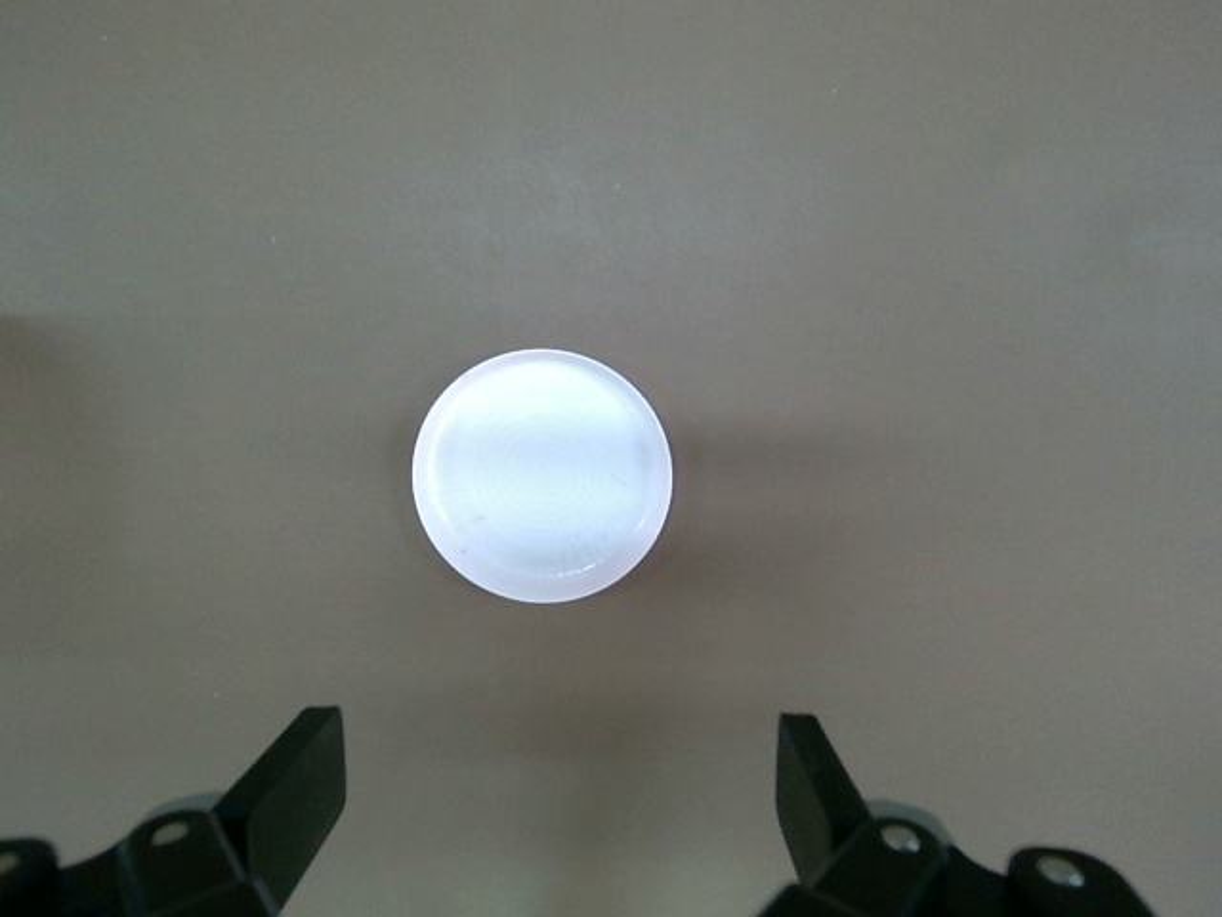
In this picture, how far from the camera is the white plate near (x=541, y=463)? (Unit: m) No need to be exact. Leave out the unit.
0.54

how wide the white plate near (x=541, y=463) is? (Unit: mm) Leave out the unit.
185

